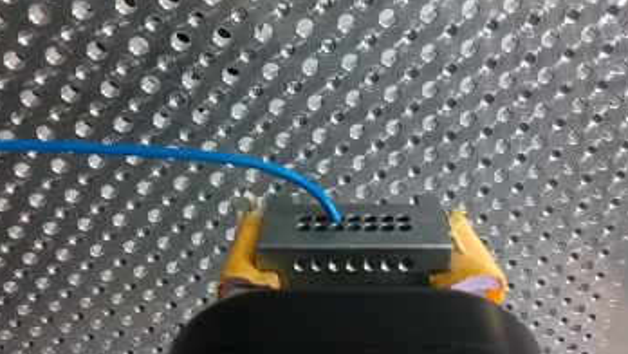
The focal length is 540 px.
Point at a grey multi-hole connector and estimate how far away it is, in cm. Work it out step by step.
Location: (388, 242)
Edges: (258, 245), (449, 240)
Apparent span = sqrt((449 - 258)^2 + (245 - 240)^2) = 191 px
True span: about 4.3 cm
Distance from the camera = focal length * true span / apparent span = 540 * 4.3 / 191 = 12.2 cm
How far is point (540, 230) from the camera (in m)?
0.339
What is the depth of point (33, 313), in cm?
34.7
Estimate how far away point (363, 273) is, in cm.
12.3
